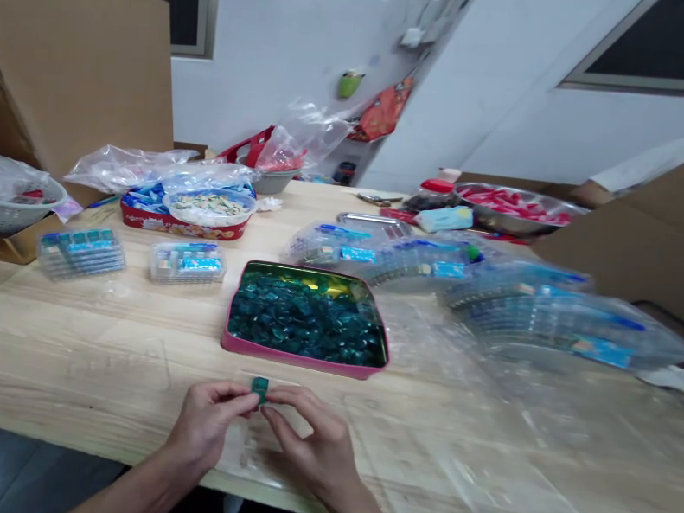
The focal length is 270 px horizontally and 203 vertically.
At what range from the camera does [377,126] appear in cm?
173.2

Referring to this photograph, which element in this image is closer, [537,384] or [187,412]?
[187,412]

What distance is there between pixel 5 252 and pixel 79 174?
32.5cm

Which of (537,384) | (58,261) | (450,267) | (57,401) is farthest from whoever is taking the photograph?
(450,267)

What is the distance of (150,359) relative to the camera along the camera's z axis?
0.323m

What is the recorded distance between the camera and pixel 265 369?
0.401 m

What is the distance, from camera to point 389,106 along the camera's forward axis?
1717 millimetres

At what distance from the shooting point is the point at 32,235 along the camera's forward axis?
347mm

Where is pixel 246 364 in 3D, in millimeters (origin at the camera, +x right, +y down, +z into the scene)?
(-132, 220, 392)

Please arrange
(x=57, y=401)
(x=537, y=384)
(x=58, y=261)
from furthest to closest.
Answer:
(x=537, y=384), (x=58, y=261), (x=57, y=401)

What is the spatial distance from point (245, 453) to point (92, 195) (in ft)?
2.884

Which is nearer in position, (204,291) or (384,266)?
(204,291)

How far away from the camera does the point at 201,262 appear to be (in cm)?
48.6

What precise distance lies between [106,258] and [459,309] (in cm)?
72.3

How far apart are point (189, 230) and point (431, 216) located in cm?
76.2

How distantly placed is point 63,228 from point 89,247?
0.211m

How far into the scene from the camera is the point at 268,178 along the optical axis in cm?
91.3

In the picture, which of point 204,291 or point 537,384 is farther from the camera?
point 537,384

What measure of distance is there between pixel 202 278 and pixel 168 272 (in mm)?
72

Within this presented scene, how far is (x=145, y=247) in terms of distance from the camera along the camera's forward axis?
51.0 cm

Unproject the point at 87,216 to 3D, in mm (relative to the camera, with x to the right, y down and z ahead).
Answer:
(-663, -159, 549)

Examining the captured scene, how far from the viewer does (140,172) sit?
28.48 inches

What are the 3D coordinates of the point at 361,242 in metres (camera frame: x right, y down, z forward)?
(0.032, -0.038, 0.639)
